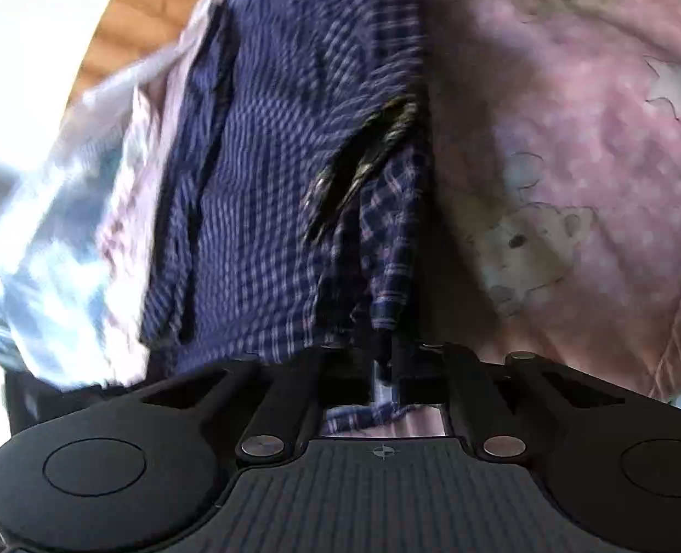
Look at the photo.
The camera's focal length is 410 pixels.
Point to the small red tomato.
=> small red tomato not found
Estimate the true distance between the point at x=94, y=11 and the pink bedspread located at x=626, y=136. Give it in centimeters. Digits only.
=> 87.9
